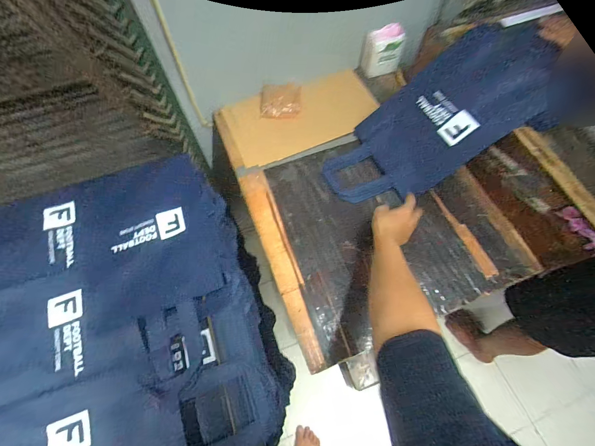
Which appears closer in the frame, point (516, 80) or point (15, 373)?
point (15, 373)

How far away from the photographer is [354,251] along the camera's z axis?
63.0 cm

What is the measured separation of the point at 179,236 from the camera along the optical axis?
0.618m

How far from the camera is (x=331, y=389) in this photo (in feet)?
3.691

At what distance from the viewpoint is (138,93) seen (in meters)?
0.559

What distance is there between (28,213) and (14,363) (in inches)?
11.76

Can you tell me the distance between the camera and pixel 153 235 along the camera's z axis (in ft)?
1.984

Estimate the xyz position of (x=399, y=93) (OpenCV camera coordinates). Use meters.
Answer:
(0.248, -0.315, 0.723)

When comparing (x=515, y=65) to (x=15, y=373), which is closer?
(x=15, y=373)

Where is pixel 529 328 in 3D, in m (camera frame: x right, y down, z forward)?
(0.728, 0.329, 0.929)

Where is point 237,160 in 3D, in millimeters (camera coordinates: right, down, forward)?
(-148, -153, 730)

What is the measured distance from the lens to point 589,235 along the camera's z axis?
0.517 meters

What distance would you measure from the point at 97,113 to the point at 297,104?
1.471 ft

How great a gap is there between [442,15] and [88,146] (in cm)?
90.5

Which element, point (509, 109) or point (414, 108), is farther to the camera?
point (414, 108)

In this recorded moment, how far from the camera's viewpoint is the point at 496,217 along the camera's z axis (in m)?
0.659

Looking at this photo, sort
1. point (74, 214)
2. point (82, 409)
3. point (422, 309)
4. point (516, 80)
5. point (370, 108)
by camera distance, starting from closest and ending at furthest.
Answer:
point (422, 309)
point (82, 409)
point (516, 80)
point (74, 214)
point (370, 108)

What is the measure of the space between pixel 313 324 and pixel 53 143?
647 millimetres

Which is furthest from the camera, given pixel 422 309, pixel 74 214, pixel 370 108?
pixel 370 108

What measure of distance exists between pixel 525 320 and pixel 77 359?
1166 millimetres

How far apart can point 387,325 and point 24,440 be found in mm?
596

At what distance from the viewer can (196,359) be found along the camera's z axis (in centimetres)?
51.4

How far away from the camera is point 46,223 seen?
2.052 ft
